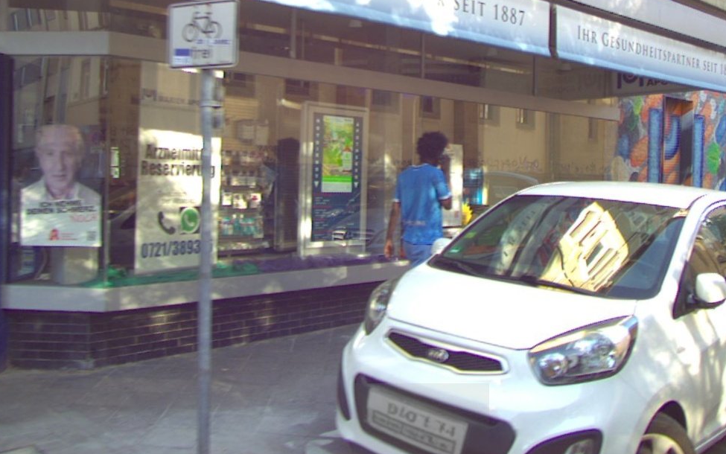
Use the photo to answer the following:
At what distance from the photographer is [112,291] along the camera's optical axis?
5.18 metres

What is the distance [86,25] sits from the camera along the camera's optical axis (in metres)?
5.35

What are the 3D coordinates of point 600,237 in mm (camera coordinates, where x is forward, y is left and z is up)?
(4976, -1548, -58)

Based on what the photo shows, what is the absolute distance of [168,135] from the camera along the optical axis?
5.88m

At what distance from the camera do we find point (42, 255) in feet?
19.2

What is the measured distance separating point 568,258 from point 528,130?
535 centimetres

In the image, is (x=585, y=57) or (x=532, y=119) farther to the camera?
(x=532, y=119)

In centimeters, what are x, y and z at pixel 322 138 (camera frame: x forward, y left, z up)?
(711, 40, 83)

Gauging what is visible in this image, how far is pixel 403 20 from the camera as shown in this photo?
16.9 ft

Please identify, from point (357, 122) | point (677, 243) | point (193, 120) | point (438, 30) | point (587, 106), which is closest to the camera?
point (677, 243)

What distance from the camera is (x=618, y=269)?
5669 millimetres

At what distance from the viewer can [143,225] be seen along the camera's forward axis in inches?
225

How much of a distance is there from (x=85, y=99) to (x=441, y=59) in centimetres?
560

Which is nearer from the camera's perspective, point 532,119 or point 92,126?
point 92,126

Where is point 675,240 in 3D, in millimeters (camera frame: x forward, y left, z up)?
(3815, -1554, -60)

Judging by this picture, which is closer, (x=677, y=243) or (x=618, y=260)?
(x=677, y=243)

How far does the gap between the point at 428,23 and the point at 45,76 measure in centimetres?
304

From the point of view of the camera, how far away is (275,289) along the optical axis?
20.4ft

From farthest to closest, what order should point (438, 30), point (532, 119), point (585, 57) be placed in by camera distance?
point (532, 119) > point (585, 57) > point (438, 30)

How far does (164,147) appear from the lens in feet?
19.0

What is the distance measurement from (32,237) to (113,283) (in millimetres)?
656

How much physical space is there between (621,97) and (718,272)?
22.2ft

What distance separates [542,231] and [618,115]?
218 inches
